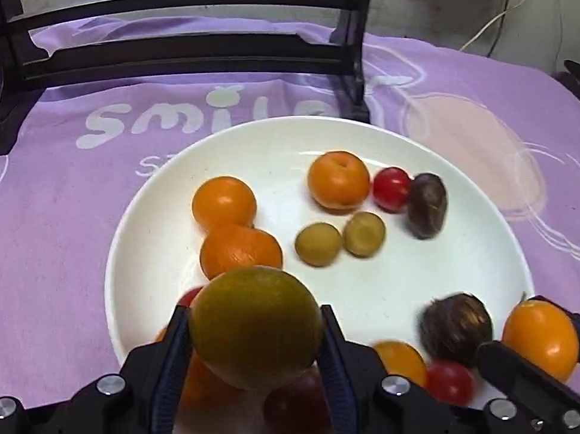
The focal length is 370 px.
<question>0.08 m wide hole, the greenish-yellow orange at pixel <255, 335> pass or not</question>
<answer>yes</answer>
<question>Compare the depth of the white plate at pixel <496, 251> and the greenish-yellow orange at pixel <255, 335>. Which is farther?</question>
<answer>the white plate</answer>
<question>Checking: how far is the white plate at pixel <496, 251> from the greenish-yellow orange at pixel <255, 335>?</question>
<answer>0.202 m</answer>
